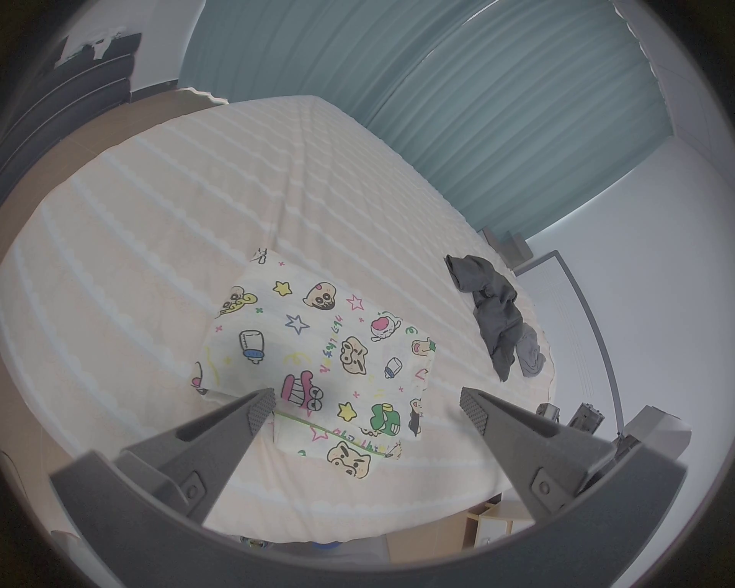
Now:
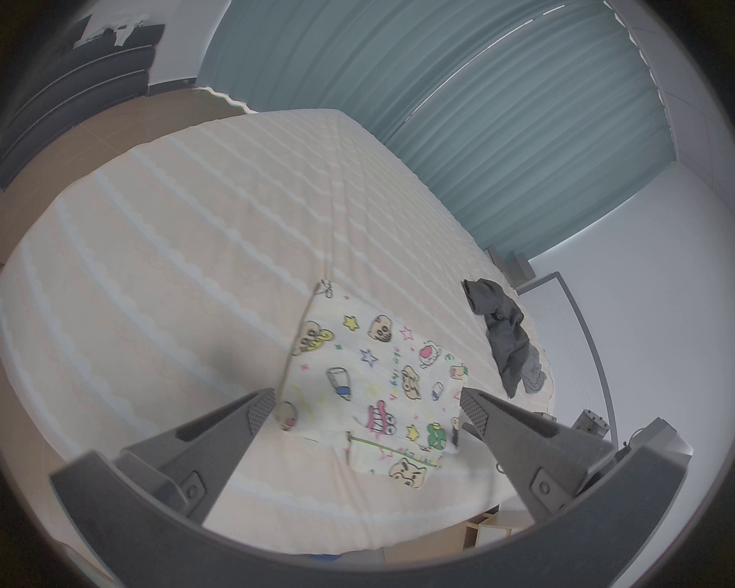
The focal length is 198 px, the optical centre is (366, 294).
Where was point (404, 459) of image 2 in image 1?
[343, 443]
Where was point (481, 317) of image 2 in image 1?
[468, 295]
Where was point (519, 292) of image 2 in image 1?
[517, 273]
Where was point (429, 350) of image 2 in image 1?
[384, 322]
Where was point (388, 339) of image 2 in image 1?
[330, 307]
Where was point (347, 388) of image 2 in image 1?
[260, 352]
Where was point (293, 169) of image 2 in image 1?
[250, 151]
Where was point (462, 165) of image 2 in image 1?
[449, 143]
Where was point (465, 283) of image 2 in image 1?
[448, 258]
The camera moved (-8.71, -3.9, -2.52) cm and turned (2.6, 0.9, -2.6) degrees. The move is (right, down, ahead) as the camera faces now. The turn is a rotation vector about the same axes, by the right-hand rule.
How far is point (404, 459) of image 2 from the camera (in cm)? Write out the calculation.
In image 1: (343, 443)
Lens distortion: too large to triangulate
Depth: about 21.6 cm
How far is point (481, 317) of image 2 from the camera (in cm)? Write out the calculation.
In image 1: (468, 295)
Lens distortion: too large to triangulate
Depth: about 69.4 cm
